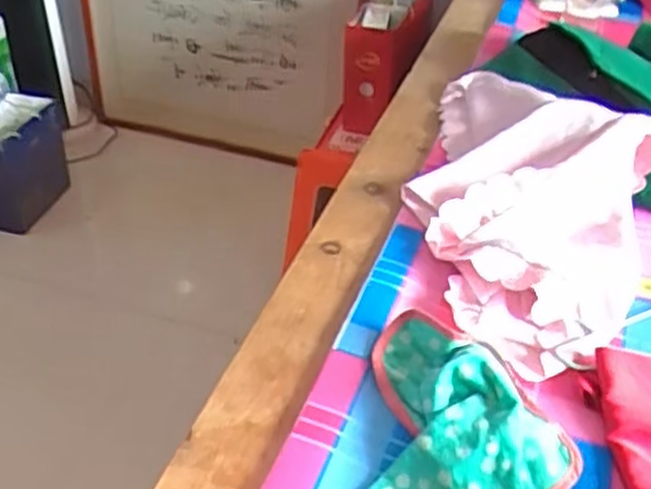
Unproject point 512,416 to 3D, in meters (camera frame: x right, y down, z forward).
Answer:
(0.166, 0.152, 0.684)

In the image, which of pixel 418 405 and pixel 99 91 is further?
pixel 99 91

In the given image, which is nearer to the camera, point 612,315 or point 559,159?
point 612,315

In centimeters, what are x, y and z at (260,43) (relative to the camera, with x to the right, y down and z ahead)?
(-17.3, -53.3, 206.3)

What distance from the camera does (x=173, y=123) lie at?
7.582ft

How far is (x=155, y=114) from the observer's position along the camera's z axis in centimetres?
233.1

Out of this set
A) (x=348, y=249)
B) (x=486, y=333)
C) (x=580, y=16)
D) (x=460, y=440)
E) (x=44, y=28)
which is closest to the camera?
(x=460, y=440)

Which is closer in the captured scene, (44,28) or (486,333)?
(486,333)

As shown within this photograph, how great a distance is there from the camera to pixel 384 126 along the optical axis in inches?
44.67

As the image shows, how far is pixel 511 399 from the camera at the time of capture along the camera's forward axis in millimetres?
690

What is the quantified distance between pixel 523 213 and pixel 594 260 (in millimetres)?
101

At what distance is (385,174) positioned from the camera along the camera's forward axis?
3.533ft

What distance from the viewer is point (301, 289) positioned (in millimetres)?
861

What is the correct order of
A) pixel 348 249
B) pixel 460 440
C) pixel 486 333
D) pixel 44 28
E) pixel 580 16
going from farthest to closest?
pixel 44 28, pixel 580 16, pixel 348 249, pixel 486 333, pixel 460 440

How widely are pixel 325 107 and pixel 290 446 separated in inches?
61.54

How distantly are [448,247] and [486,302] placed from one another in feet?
0.264

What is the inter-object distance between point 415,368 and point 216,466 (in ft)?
0.734

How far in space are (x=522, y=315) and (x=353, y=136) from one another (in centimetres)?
98.4

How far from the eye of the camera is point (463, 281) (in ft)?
2.852

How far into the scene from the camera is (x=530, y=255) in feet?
2.975

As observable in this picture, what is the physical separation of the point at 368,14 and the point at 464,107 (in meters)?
0.515

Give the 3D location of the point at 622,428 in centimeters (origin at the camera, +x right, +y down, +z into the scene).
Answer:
(28.0, 17.4, 72.5)

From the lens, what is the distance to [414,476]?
2.161 feet
